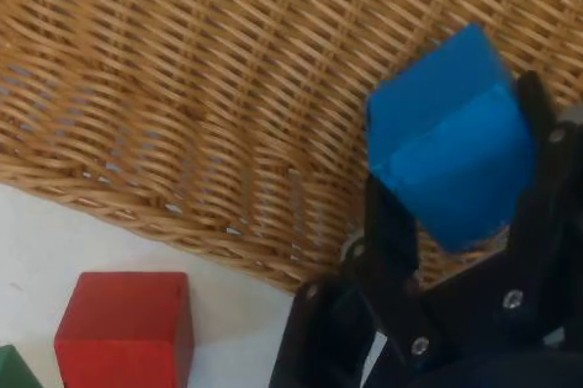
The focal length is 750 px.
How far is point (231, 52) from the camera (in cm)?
29.1
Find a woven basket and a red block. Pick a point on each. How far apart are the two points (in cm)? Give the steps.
Woven basket: pixel (167, 89), depth ≈ 29.5 cm
Red block: pixel (126, 329), depth ≈ 32.5 cm
Offset across the image ≈ 10.1 cm
Depth offset = 32.5 - 29.5 = 3.0 cm
Straight-line distance = √(offset across the image² + depth offset²) = √(10.1² + 3.0²) = 10.5 cm
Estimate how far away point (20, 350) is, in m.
0.384
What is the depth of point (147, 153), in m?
0.282
